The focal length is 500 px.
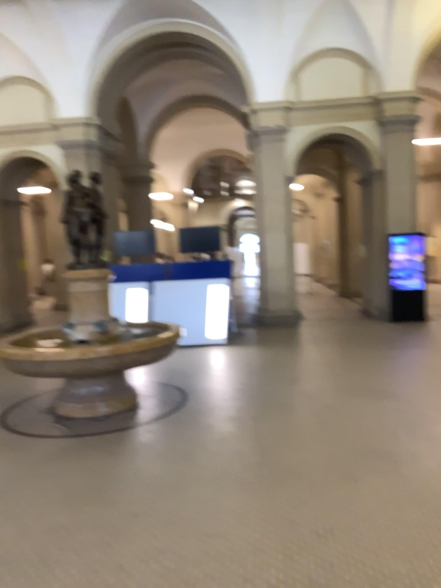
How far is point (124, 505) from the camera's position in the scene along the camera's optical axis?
317 centimetres

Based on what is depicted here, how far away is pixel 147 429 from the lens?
14.8ft

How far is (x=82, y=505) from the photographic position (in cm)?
320

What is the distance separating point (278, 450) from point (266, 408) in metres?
1.01

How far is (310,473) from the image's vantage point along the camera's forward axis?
352 cm

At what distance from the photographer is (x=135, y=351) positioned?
15.5 ft

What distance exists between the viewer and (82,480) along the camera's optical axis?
3562 millimetres

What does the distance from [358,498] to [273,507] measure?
551 mm

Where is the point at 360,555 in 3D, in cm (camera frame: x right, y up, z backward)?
(72, -138, -254)

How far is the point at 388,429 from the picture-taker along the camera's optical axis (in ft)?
14.1

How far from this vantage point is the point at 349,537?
2707mm

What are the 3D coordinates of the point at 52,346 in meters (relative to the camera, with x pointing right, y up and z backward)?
(-1.53, -0.54, -4.54)

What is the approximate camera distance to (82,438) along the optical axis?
172 inches

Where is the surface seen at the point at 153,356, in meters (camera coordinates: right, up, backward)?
(-0.64, -0.67, -4.86)

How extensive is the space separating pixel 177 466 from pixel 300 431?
1.20 m

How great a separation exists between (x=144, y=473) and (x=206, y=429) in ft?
3.11
